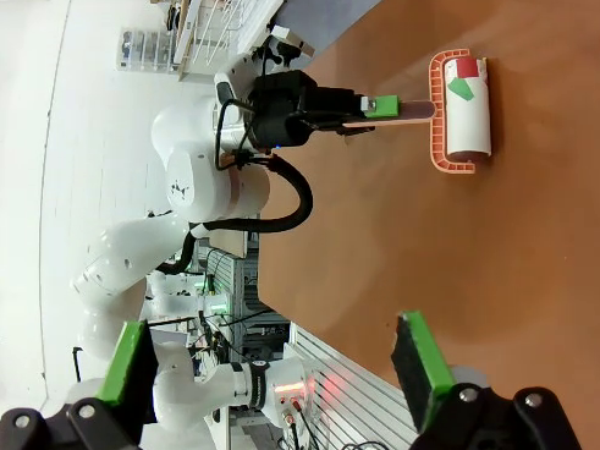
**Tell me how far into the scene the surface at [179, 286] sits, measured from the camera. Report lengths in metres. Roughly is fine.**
About 2.62m.

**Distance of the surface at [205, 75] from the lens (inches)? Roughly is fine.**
About 151in.

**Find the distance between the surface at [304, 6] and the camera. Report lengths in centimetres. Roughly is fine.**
About 306cm.

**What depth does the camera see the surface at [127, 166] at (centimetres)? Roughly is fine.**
About 354cm.

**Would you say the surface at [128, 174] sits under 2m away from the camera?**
No.

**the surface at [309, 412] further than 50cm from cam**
Yes.

